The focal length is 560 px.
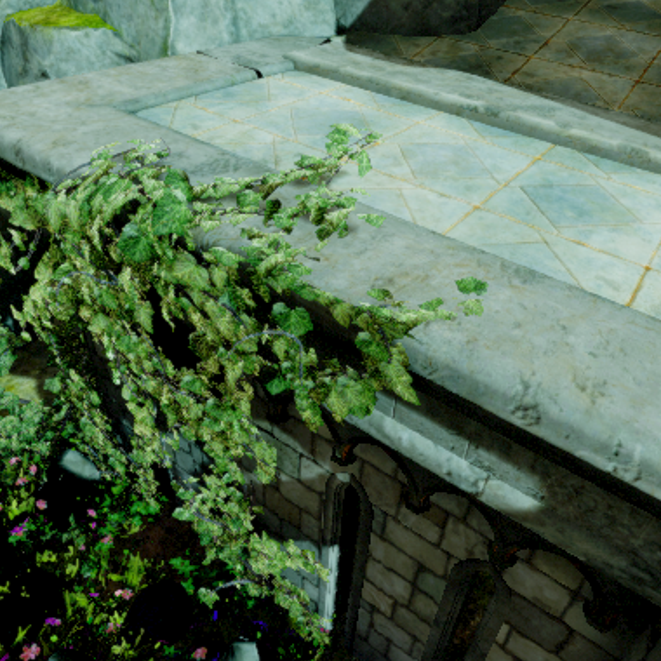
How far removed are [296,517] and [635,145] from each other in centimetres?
372

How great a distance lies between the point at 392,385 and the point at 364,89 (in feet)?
11.4

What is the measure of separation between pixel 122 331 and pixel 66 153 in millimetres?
1114

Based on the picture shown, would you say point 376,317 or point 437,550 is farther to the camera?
point 437,550

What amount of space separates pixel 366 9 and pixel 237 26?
52.6 inches

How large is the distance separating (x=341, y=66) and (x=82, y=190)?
9.68 feet

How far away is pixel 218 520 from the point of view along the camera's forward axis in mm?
5159

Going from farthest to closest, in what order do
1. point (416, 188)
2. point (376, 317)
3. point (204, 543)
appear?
point (204, 543), point (416, 188), point (376, 317)

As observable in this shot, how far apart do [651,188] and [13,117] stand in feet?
13.7

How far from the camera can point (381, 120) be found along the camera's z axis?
13.8ft

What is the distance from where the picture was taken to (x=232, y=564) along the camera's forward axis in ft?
18.1

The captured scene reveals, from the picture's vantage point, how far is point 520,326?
2.22 meters

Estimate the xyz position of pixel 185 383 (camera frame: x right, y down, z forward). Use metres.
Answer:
(-0.90, 0.32, 3.59)

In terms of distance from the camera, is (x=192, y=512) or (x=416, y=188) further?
(x=192, y=512)

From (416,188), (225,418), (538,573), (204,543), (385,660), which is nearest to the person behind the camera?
(538,573)

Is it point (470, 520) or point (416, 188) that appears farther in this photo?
point (416, 188)

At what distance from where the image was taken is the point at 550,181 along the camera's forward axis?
3490 millimetres

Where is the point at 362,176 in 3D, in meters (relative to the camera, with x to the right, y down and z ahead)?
(0.20, -0.91, 3.21)

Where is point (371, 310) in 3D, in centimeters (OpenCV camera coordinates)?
(17, -8, 219)

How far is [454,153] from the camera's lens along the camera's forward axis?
12.4 ft

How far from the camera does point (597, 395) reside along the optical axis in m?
1.93

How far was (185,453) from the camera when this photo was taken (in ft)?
16.8

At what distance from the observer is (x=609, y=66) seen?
484 centimetres
